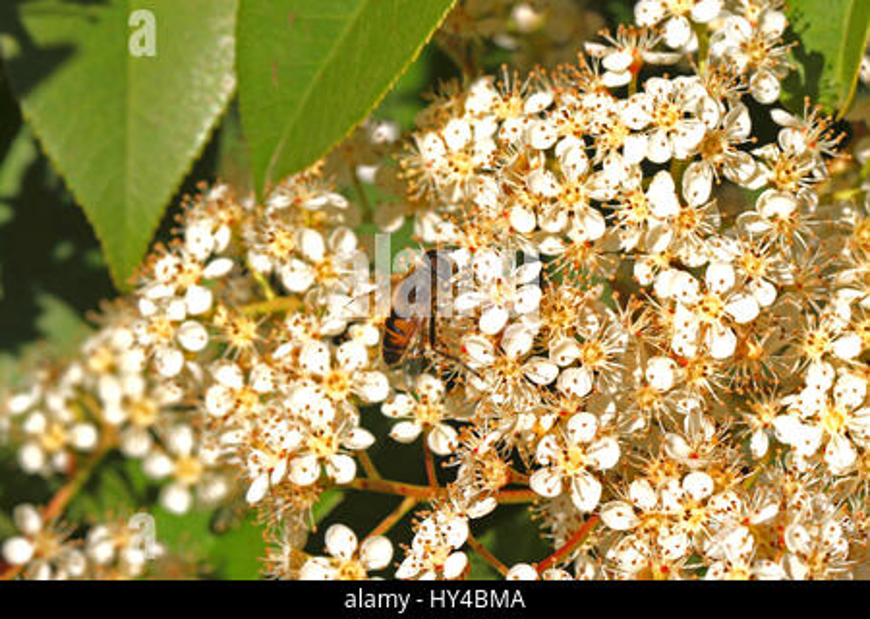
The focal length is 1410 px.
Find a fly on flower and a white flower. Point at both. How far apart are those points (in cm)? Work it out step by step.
Fly on flower: pixel (418, 310), depth ≈ 14.5 cm
White flower: pixel (575, 461), depth ≈ 13.3 cm
Offset in the image plane ≈ 2.1 cm
Depth offset = 14.5 − 13.3 = 1.2 cm
Straight-line distance = √(offset in the image plane² + depth offset²) = √(2.1² + 1.2²) = 2.4 cm
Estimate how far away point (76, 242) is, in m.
0.184
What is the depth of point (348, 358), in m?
0.146
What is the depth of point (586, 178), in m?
0.140
